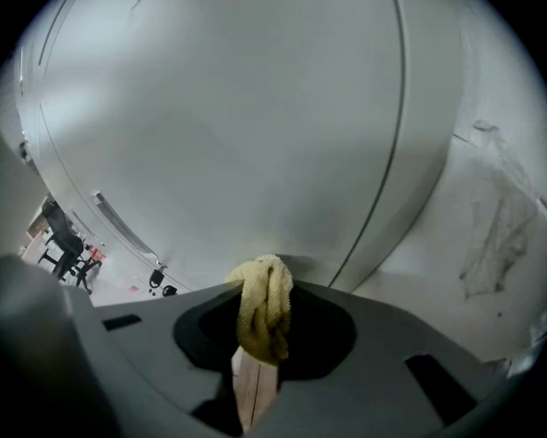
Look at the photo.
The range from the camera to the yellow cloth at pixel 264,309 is 3 in.
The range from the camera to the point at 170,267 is 6 in.
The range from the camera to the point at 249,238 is 3 in.
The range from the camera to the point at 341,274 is 4 in.
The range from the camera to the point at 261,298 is 3 in.
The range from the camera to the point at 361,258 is 3 in.
